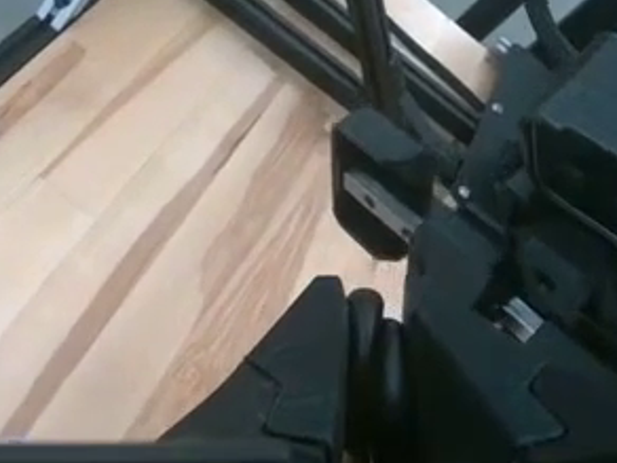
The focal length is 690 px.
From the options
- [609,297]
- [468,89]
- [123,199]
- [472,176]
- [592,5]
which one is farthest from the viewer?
[592,5]

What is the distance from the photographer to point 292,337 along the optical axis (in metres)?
0.083

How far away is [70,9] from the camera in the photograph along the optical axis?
462 mm

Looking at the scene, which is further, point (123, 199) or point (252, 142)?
point (252, 142)

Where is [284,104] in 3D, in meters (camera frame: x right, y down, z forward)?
(-0.019, -0.099, 0.530)

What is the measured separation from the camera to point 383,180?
244 mm

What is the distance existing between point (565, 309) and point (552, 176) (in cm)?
4.1

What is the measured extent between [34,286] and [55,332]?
0.029 metres

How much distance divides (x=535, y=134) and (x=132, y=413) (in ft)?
0.968

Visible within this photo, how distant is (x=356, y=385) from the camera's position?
9.2 centimetres

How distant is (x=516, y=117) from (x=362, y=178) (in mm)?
404

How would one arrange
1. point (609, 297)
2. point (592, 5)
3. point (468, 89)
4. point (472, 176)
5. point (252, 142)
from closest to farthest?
1. point (609, 297)
2. point (252, 142)
3. point (472, 176)
4. point (468, 89)
5. point (592, 5)

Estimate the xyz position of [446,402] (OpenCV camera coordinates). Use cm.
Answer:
(1.5, 1.9, 7.8)

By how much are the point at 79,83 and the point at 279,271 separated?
18.5 cm

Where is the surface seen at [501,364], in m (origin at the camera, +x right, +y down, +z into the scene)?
(0.021, 0.014, 0.076)

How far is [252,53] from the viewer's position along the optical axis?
1.755 feet

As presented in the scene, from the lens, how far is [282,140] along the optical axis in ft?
1.694

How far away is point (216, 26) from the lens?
0.529 meters

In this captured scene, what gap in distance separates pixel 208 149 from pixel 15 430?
0.217m

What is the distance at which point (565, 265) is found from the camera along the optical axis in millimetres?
202

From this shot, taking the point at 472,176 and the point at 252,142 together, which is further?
the point at 472,176

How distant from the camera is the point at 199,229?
0.457 metres

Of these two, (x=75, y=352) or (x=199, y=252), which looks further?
(x=199, y=252)
